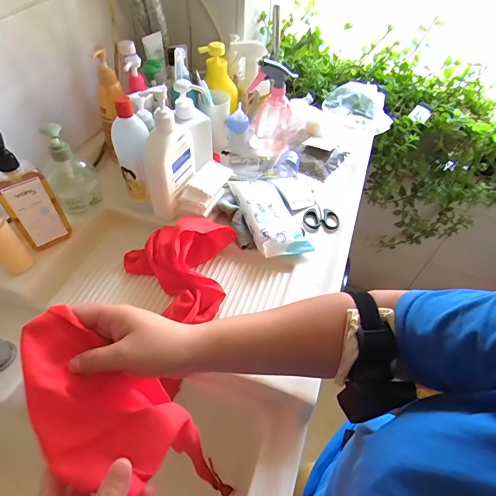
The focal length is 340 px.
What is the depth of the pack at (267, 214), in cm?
64.1
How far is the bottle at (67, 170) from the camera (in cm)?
58.2
